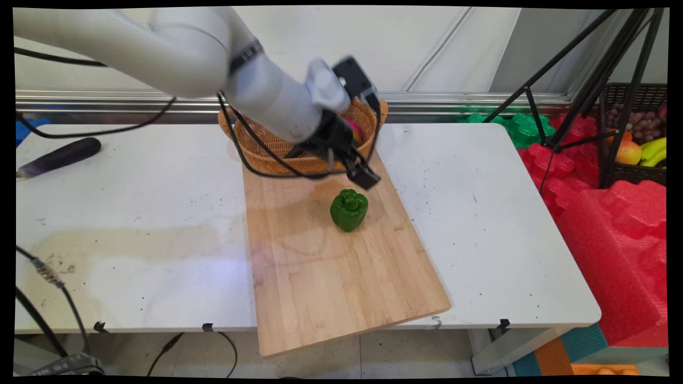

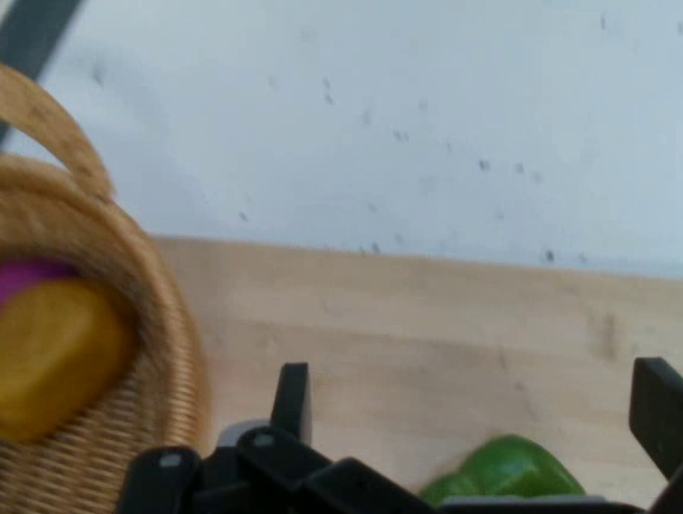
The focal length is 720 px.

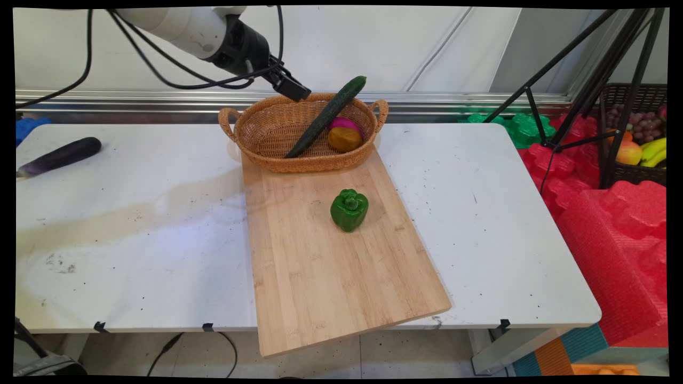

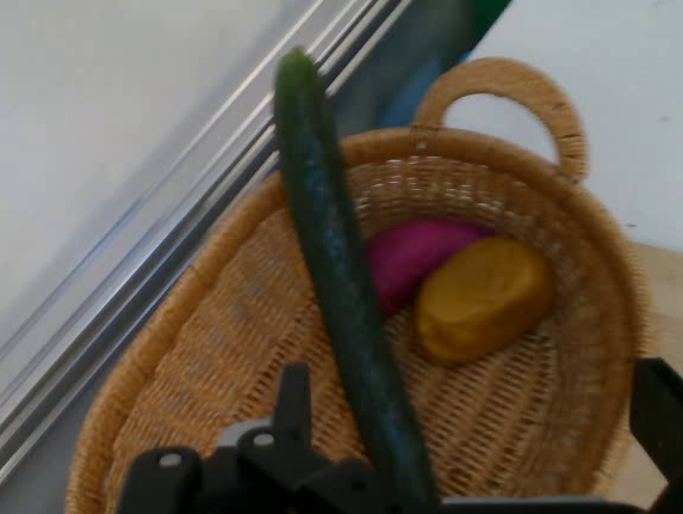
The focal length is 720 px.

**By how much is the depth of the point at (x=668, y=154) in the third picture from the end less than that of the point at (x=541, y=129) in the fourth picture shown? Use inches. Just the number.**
6.0

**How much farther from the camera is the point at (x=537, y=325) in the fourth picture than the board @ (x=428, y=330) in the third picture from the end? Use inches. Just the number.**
3.1

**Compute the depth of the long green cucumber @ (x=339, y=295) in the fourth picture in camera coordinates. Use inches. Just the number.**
16.3

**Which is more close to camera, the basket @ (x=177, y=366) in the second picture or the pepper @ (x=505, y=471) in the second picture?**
pepper

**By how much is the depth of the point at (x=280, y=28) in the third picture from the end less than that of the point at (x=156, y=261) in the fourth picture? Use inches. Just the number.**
4.3

